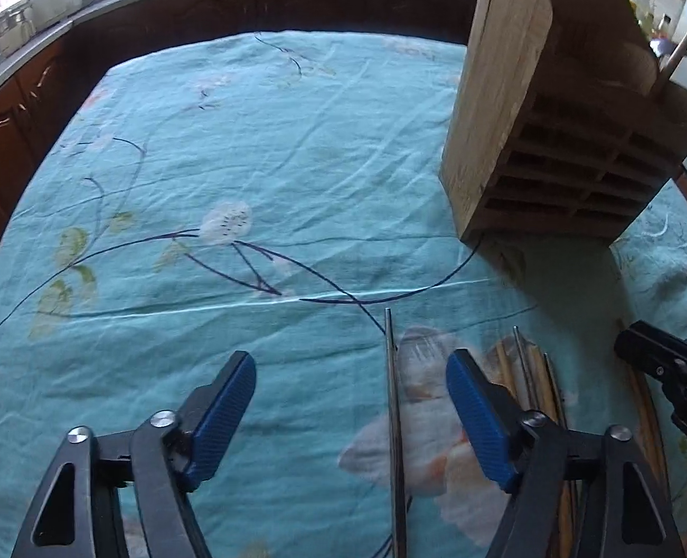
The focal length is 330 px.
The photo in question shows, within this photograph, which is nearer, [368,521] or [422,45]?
[368,521]

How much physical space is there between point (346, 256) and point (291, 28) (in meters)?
1.038

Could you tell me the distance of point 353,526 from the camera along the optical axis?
0.100m

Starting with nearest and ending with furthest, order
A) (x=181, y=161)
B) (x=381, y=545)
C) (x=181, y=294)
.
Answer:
(x=381, y=545) → (x=181, y=294) → (x=181, y=161)

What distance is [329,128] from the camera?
0.709 feet

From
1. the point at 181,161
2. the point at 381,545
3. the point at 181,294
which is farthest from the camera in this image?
the point at 181,161

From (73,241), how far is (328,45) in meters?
0.320

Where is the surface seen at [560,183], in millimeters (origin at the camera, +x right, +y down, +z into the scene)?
(109, -47, 133)

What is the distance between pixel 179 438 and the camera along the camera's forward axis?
0.067 meters

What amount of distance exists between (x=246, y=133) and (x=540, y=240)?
0.211 m

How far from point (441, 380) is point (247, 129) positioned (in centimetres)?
20.5

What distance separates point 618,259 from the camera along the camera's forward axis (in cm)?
17.6

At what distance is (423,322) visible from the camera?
147mm

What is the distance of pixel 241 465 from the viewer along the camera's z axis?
0.109 m

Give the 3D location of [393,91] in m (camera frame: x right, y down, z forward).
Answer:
(0.044, -0.166, 0.253)

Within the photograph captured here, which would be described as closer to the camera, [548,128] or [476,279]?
[548,128]

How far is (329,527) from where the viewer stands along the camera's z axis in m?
0.099

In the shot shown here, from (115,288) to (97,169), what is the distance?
0.120 m

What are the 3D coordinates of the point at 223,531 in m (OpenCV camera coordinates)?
(-0.048, 0.100, 0.093)

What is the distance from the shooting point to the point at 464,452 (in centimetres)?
11.7

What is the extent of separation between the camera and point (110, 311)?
13.5cm

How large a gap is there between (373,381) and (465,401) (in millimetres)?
46

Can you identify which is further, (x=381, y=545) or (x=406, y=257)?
(x=406, y=257)
